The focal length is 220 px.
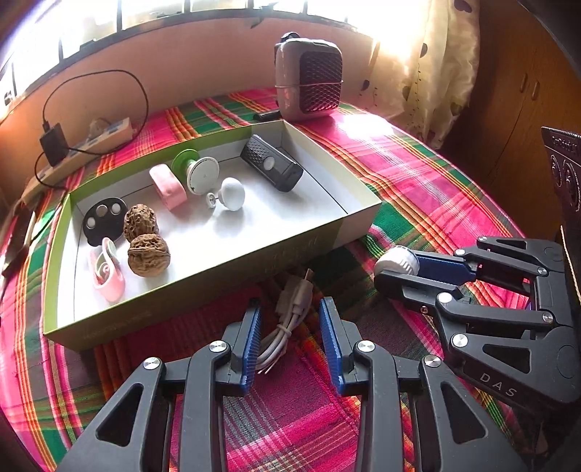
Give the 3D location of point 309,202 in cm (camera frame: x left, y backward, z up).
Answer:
(-1.6, -18.5, 3.7)

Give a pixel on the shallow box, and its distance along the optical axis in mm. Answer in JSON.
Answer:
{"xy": [203, 276], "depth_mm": 102}

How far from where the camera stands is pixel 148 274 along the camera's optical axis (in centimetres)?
12.0

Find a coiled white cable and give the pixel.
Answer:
[286, 319]

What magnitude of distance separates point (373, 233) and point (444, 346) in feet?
0.36

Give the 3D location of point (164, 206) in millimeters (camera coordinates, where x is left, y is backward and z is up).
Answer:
(109, -171, 35)

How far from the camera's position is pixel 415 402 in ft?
0.19

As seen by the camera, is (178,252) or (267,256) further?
(178,252)

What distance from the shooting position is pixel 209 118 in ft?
1.01

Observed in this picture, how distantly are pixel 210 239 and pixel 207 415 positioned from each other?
127mm

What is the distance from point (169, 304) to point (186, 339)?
24 millimetres

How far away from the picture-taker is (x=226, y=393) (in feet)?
0.21

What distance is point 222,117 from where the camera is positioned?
1.012ft

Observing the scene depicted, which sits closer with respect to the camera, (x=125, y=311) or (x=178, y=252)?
(x=125, y=311)

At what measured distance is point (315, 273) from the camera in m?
0.15

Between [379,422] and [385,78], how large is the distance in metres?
0.78

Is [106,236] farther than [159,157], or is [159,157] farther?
[159,157]

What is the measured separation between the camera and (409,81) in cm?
46.8

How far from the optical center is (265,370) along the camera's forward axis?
10.7 centimetres
